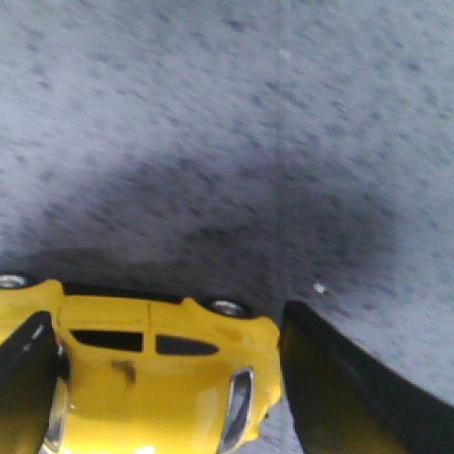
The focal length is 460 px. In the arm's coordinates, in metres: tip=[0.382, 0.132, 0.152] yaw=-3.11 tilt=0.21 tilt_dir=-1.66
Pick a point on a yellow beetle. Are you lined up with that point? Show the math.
Yellow beetle: pixel (170, 374)
Where the gripper would land: (176, 342)
Error right in the image: about -0.002 m
Error up in the image: about -0.006 m
Image right, in the arm's axes = (cos(yaw), sin(yaw)) = (cos(-3.11), sin(-3.11)) = (-1.000, -0.032)
Image up, in the arm's axes = (-sin(yaw), cos(yaw)) = (0.032, -1.000)
Move = error right * image right + error up * image up = -0.002 * (-1.000, -0.032) + (-0.006) * (0.032, -1.000) = (0.002, 0.006) m
New position = tip + move = (0.382, 0.132) + (0.002, 0.006) = (0.384, 0.138) m
Length of the move = sqrt(0.002^2 + 0.006^2) = 0.006 m
Lined up (within 0.02 m)? 0.006 < 0.02, so yes
